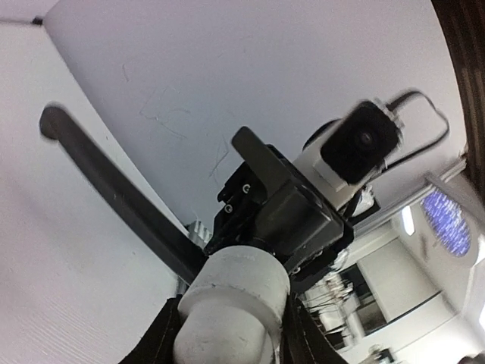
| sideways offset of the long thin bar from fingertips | Left 81 millimeters. |
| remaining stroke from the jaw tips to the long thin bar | 75 millimeters. |
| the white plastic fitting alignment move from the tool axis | Left 2 millimeters; up 16 millimeters. |
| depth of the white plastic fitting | 80 millimeters. |
